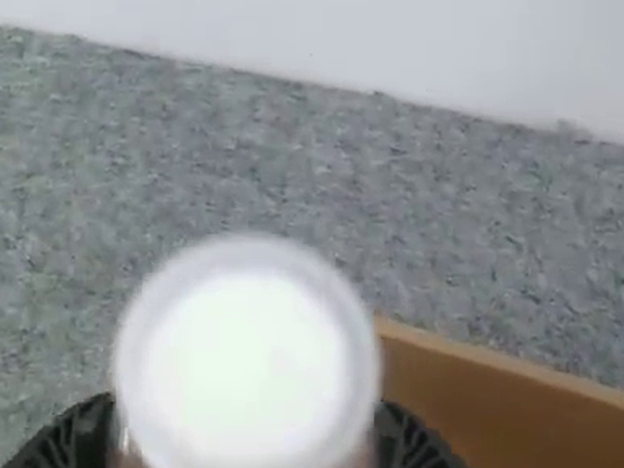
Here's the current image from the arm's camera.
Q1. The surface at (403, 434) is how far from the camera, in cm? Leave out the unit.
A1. 11.4

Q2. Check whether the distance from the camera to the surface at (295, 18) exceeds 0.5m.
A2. No

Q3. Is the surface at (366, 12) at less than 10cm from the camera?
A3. No

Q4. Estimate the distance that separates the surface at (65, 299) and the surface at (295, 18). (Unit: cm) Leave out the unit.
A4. 13.5

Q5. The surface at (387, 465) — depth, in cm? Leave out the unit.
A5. 11.0

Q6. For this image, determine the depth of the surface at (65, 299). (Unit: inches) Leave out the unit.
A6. 8.9

